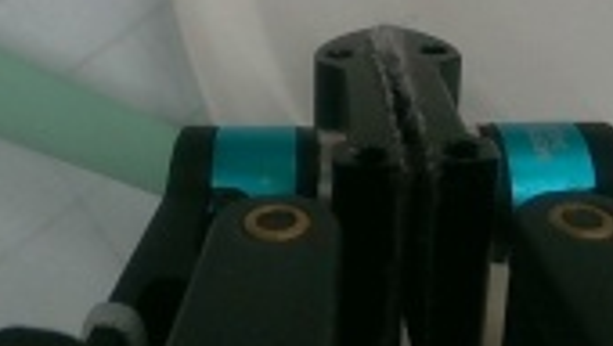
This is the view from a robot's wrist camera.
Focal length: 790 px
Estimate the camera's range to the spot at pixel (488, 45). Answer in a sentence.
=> I'd estimate 11.8cm.
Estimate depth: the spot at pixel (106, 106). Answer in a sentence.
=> I'd say 13.0cm.
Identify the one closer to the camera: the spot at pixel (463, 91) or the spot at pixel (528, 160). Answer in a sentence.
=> I'd say the spot at pixel (528, 160).
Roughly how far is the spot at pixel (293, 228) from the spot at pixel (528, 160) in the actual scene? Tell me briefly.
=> approx 2.5cm
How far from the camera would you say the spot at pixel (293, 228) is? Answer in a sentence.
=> The camera is 6.6cm from the spot at pixel (293, 228).
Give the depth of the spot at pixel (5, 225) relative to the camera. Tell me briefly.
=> About 12.7cm.
